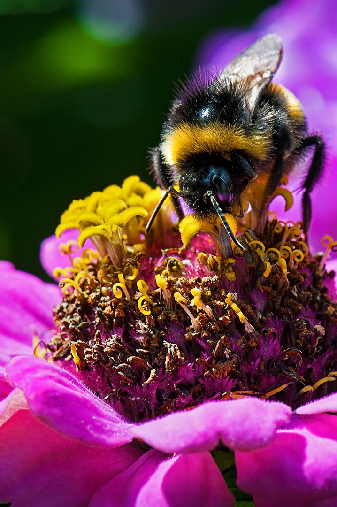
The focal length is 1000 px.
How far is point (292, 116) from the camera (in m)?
0.083
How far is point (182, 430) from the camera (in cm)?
6.2
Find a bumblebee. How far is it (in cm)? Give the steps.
Position in the image: (234, 140)
Edges: (148, 229), (280, 38)
Size in the image = sqrt((280 - 148)^2 + (229 - 38)^2) = 232 px
Physical size: about 1.8 cm
Distance from the camera = focal length * physical size / size in the image = 1000 * 1.8 / 232 = 7.8 cm
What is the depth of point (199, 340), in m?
0.076
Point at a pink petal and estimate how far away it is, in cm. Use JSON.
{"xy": [216, 426], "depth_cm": 6.2}
